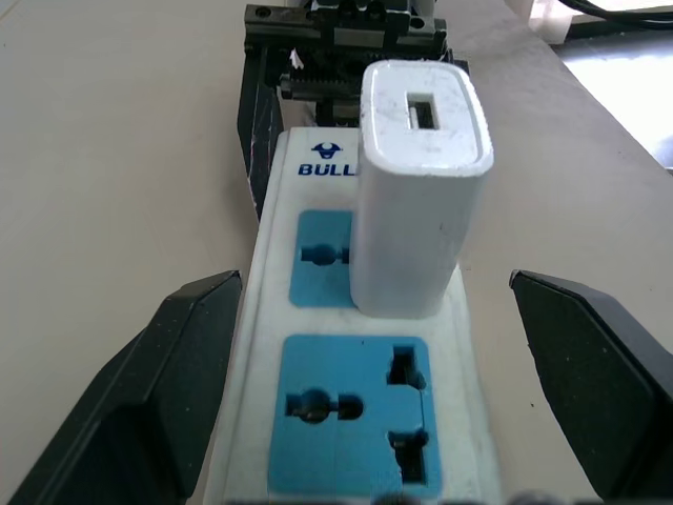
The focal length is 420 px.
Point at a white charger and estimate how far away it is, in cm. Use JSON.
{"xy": [420, 189], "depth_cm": 7.6}
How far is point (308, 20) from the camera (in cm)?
15.5
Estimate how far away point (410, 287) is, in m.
0.095
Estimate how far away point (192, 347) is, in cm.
7.3
